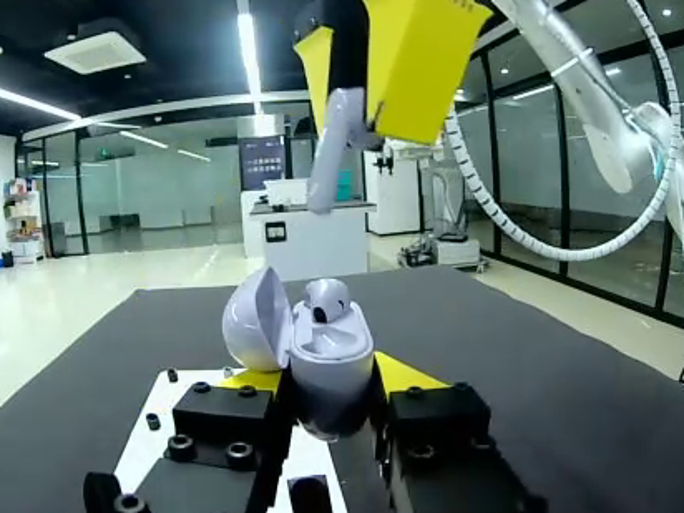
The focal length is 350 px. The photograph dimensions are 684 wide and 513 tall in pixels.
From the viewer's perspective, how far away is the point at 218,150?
4541 millimetres

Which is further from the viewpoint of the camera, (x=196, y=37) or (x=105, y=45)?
(x=196, y=37)

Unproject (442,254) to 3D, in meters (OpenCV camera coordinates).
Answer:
(0.823, -0.006, 2.795)

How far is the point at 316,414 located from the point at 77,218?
19.474ft

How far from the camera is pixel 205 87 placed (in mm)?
4197

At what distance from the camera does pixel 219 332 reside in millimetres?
456

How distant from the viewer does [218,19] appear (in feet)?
8.587

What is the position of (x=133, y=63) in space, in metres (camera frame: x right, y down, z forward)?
(-2.442, -2.174, 3.076)

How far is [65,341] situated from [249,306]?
2.421 metres

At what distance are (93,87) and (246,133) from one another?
2406 millimetres

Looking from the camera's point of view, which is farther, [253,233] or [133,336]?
[253,233]

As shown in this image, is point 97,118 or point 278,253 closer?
point 278,253

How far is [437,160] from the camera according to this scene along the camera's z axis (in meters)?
2.593

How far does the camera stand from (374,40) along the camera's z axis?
2.52 inches

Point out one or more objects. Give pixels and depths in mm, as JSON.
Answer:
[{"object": "earbud case", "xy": [334, 359], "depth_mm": 100}]

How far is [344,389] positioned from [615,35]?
2.880 meters

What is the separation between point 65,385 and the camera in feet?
0.922

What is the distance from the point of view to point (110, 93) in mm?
3696
